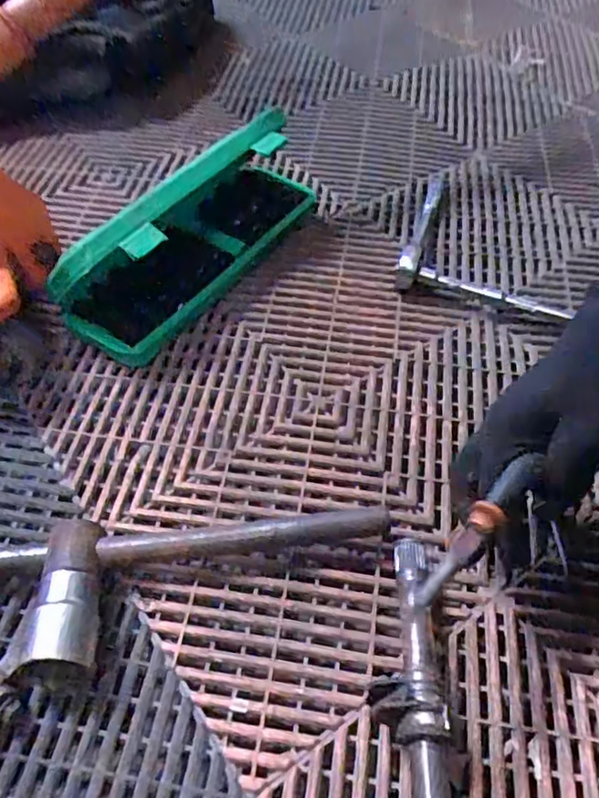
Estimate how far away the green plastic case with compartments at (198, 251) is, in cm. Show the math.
Edges: (48, 292), (286, 122)
Physical span ≈ 27.6 cm
Apparent span = √((286 − 48)² + (292 − 122)²) = 292 px
Focal length ≈ 620 px
Distance from the camera = focal length × physical span / apparent span = 620 × 27.6 / 292 = 58.6 cm
